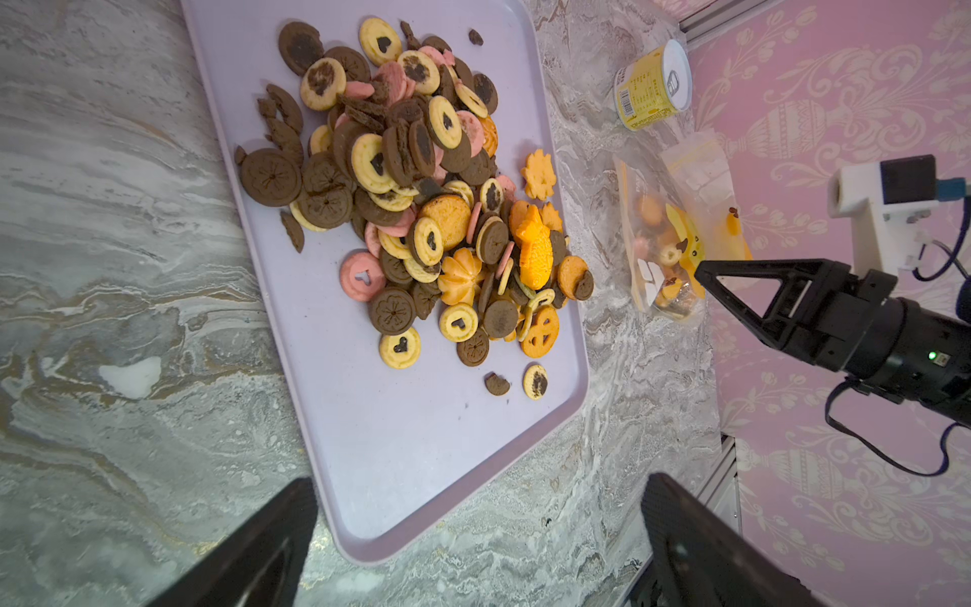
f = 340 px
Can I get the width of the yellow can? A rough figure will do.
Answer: 94 millimetres.
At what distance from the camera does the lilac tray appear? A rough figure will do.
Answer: 248 millimetres.
